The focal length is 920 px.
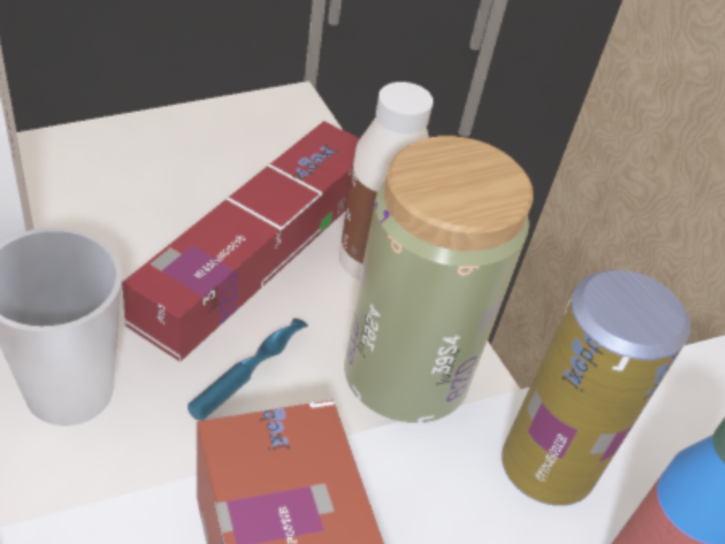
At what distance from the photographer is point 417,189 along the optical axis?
434 millimetres

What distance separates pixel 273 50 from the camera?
7.885 feet

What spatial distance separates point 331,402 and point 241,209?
0.589 feet

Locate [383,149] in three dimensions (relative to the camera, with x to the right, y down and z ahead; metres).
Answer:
(0.011, -0.069, 0.535)

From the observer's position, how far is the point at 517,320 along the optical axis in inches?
44.38

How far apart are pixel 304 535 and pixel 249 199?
25.4 centimetres

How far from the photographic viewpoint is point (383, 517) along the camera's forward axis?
481 millimetres

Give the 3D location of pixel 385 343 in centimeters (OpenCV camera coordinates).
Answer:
(1.2, 3.7, 48.2)

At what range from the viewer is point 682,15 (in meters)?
0.803

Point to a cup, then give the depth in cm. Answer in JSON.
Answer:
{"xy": [55, 294], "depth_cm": 49.2}

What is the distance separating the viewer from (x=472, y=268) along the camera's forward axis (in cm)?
43.4

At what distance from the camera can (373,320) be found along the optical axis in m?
0.480

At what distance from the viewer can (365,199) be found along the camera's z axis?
557mm

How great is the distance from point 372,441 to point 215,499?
0.456ft
